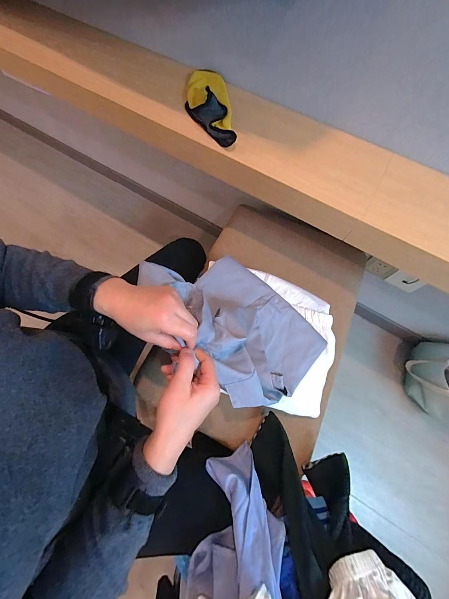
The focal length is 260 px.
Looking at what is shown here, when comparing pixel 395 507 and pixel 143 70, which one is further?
pixel 395 507

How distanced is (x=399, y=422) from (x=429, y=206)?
2.659ft

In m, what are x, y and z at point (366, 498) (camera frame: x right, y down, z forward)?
(0.445, 0.604, 0.937)

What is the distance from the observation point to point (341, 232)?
21.01 inches

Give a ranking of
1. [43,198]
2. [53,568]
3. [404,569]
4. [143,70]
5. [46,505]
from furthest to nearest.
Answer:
[43,198] > [143,70] > [404,569] > [53,568] > [46,505]

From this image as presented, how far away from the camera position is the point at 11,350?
23.0 cm

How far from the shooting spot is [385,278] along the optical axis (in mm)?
846

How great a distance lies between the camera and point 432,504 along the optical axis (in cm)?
93.2

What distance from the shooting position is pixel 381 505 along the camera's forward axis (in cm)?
93.2

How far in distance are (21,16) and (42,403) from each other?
88.4 cm

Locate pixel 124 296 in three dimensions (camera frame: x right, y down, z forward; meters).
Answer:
(-0.127, -0.008, 0.333)

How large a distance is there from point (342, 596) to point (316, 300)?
43.5 centimetres

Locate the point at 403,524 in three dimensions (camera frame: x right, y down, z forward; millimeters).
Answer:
(540, 660, 917)

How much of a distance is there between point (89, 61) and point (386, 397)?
1355 millimetres

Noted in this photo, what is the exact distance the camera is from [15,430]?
0.220 m

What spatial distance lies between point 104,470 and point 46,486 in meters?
0.116

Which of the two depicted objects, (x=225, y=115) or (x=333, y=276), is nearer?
(x=225, y=115)

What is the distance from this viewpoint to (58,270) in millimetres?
345

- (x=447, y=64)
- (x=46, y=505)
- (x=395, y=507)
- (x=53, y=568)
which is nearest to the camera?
(x=46, y=505)

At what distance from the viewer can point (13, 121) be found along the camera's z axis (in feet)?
3.604

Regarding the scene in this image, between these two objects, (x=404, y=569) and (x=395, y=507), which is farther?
(x=395, y=507)

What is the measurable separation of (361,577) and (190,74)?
37.77 inches

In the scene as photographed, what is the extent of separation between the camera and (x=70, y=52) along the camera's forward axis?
1.753 ft
